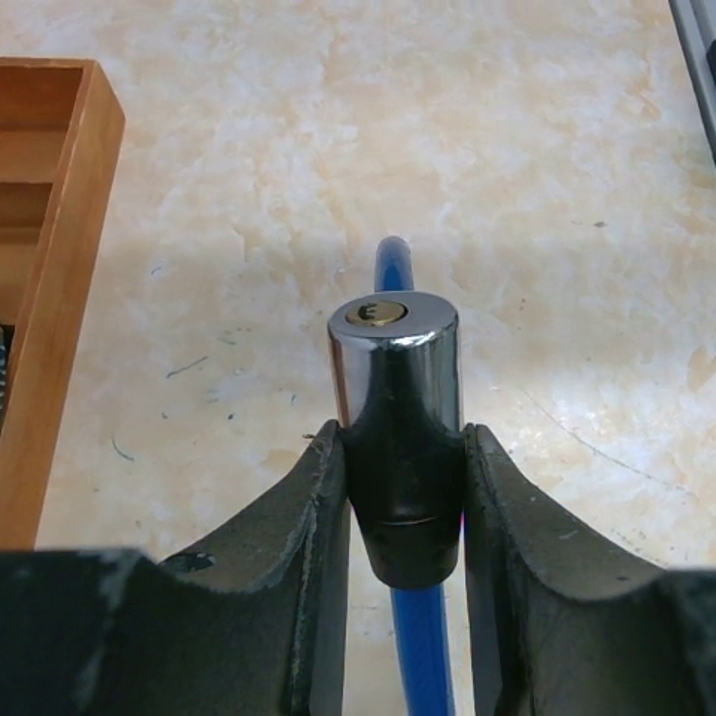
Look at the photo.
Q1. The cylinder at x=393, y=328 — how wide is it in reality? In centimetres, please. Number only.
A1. 2.2

